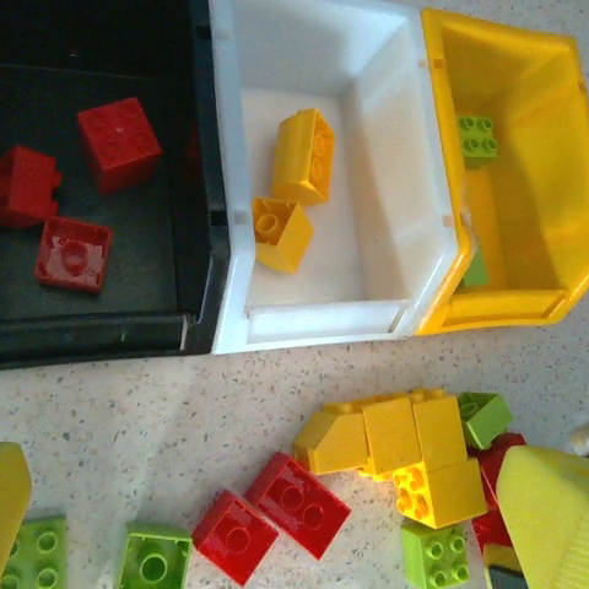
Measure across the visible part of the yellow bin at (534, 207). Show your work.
True size ≈ 18.0 cm
Endpoints: (518, 324), (521, 29)
Apparent size = √((521 − 518)² + (324 − 29)²) = 295 px
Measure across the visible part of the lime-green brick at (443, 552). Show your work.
True size ≈ 3.6 cm
Endpoints: (403, 556), (466, 550)
Apparent size = √((466 − 403)² + (556 − 550)²) = 63 px
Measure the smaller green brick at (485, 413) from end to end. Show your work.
True size ≈ 3.1 cm
Endpoints: (481, 393), (491, 444)
Apparent size = √((491 − 481)² + (444 − 393)²) = 52 px
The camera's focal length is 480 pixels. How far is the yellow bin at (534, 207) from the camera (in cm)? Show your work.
Depth = focal length × true size ÷ apparent size = 480 × 18.0 ÷ 295 = 29.3 cm
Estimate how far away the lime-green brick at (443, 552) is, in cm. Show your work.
Depth = focal length × true size ÷ apparent size = 480 × 3.6 ÷ 63 = 27.4 cm
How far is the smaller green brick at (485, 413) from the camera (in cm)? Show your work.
Depth = focal length × true size ÷ apparent size = 480 × 3.1 ÷ 52 = 28.6 cm
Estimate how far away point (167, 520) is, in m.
0.252
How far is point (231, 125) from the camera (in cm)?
21.4
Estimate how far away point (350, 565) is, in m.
0.280
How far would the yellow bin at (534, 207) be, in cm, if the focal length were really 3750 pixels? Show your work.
Depth = focal length × true size ÷ apparent size = 3750 × 18.0 ÷ 295 = 228.8 cm
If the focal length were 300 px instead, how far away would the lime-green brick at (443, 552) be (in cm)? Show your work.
Depth = focal length × true size ÷ apparent size = 300 × 3.6 ÷ 63 = 17.1 cm
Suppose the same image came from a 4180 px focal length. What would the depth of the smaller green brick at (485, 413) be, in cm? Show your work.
Depth = focal length × true size ÷ apparent size = 4180 × 3.1 ÷ 52 = 249.2 cm
